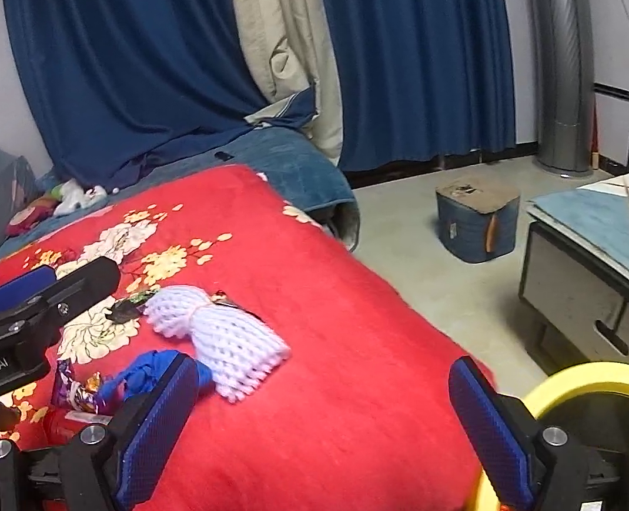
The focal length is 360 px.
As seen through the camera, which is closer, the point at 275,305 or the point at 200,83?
the point at 275,305

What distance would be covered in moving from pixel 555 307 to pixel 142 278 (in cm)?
82.7

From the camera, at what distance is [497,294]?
3.601 feet

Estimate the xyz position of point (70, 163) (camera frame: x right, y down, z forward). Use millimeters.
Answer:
(-1136, -436, 1358)

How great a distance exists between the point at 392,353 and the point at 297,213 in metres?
0.28

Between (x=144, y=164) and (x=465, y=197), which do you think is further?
(x=144, y=164)

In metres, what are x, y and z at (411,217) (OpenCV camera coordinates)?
(0.454, -0.178, 1.641)

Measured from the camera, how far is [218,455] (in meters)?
0.20

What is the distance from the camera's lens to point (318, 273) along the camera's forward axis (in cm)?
35.0

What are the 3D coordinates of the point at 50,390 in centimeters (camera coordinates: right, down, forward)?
(-25.6, 12.7, 26.0)

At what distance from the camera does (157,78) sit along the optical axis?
148.7 centimetres

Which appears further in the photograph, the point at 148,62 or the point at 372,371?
the point at 148,62

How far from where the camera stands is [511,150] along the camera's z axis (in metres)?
2.06

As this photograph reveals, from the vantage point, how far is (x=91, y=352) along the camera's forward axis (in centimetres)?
30.1

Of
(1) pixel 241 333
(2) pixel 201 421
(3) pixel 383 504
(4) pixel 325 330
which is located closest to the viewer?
(3) pixel 383 504

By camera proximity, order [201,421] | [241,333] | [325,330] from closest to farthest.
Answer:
[201,421], [241,333], [325,330]

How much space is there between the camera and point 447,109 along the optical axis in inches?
72.39

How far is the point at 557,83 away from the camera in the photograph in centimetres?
157.2

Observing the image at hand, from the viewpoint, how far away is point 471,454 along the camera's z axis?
0.19 meters

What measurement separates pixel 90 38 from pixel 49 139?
522 millimetres

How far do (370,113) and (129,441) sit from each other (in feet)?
6.35

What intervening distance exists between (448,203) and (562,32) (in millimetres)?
1413

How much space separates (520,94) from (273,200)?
6.983 ft
